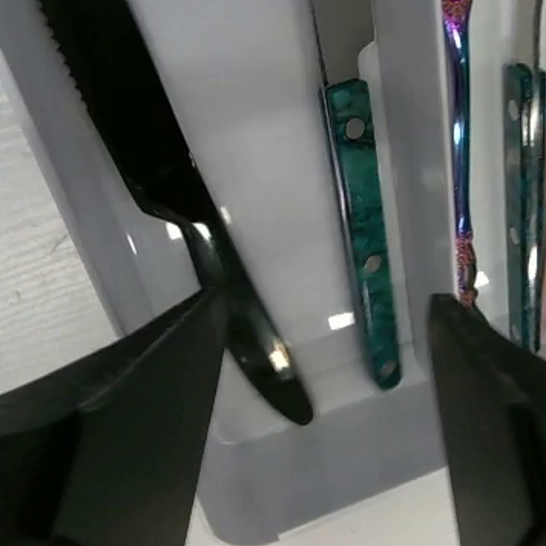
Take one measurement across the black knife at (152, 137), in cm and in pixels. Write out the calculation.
True size: about 1.9 cm
Opposite edges: (111, 157), (179, 125)
Apparent size = sqrt((179 - 111)^2 + (157 - 125)^2) = 75 px
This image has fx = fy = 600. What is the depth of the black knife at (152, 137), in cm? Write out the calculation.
Distance = focal length * true size / apparent size = 600 * 1.9 / 75 = 15.2 cm
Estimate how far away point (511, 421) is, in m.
0.075
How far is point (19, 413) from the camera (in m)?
0.071
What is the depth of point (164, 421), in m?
0.101
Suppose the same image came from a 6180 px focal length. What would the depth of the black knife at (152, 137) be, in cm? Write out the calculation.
Distance = focal length * true size / apparent size = 6180 * 1.9 / 75 = 156.6 cm
